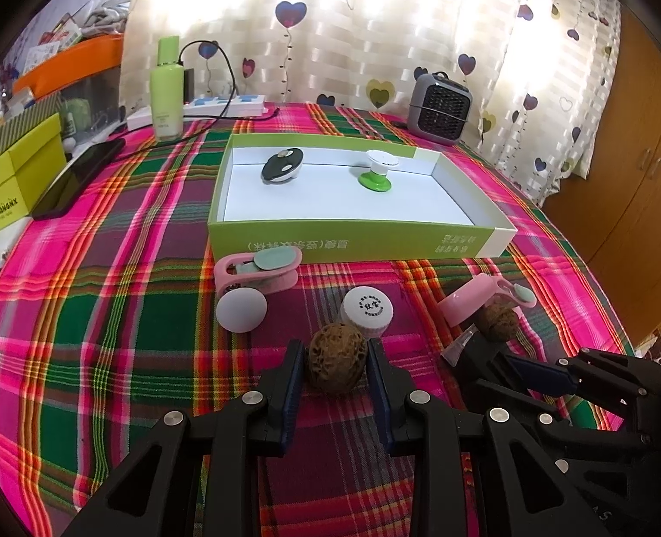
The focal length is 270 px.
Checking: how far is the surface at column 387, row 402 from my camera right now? 2.9 inches
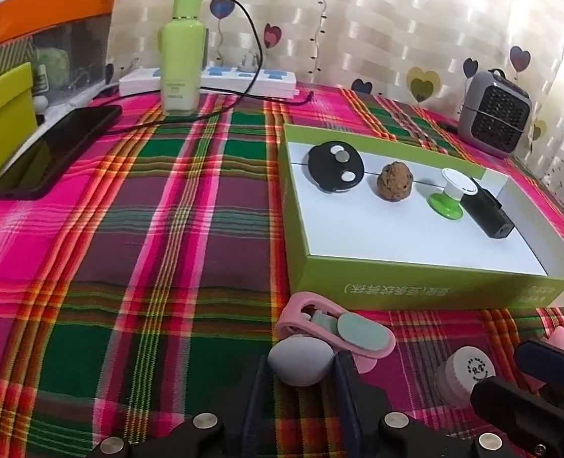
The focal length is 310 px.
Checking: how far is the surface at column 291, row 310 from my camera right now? 4.9 inches
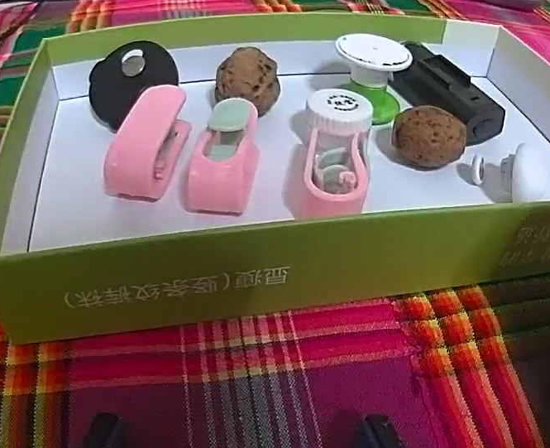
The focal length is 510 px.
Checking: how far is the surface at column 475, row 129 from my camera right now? 8.3 inches
